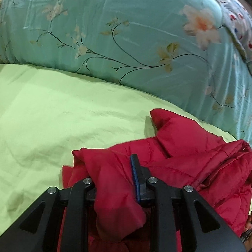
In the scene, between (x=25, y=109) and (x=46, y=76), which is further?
(x=46, y=76)

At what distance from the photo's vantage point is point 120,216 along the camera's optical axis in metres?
0.060

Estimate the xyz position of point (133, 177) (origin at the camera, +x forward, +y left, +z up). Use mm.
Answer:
(89, -6, -41)

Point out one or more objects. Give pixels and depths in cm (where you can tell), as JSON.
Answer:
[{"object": "teal floral duvet", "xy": [124, 39], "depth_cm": 18.7}, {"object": "red padded jacket", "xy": [192, 167]}, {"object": "lime-green bed sheet", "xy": [46, 126], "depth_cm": 17.0}]

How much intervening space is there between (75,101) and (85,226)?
21.0cm

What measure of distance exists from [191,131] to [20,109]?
1.082 ft

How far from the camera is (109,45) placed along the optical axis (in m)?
0.199

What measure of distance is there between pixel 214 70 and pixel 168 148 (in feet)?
0.769

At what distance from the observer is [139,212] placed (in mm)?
64

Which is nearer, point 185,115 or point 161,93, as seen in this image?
point 161,93

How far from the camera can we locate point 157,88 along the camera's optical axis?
10.68 inches

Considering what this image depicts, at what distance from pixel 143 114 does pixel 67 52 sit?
220 millimetres

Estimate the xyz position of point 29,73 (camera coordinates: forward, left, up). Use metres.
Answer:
(0.201, 0.231, 0.129)

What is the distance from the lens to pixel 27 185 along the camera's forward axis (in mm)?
115

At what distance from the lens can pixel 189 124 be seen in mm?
216

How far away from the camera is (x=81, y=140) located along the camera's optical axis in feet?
0.593

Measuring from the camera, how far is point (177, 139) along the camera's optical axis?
0.642 feet

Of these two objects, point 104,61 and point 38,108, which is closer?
point 38,108
